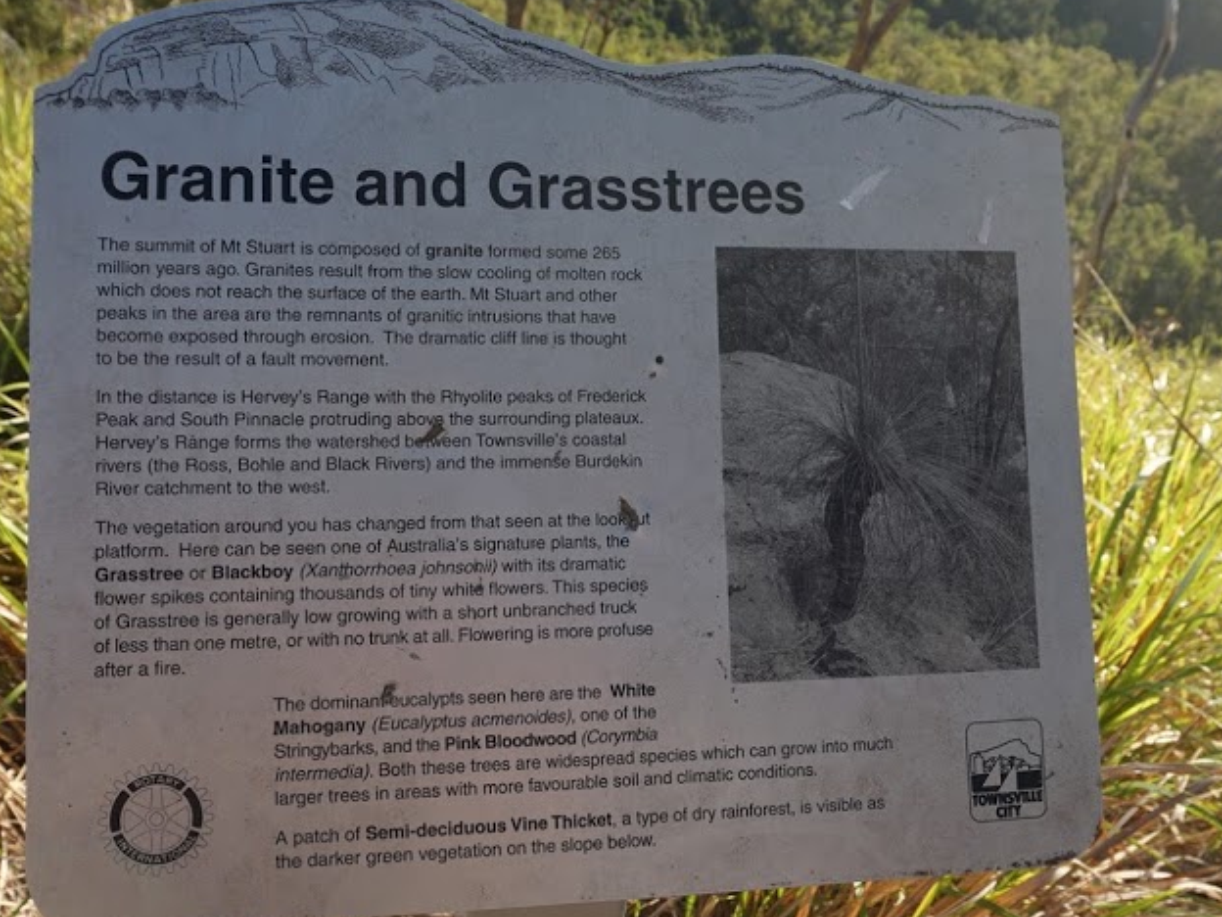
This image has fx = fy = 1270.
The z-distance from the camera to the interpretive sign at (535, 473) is sixty centimetres.
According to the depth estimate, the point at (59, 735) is fifty-six centimetres from the camera.
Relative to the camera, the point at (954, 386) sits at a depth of sixty-six centimetres.
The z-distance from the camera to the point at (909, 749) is sixty-three centimetres.
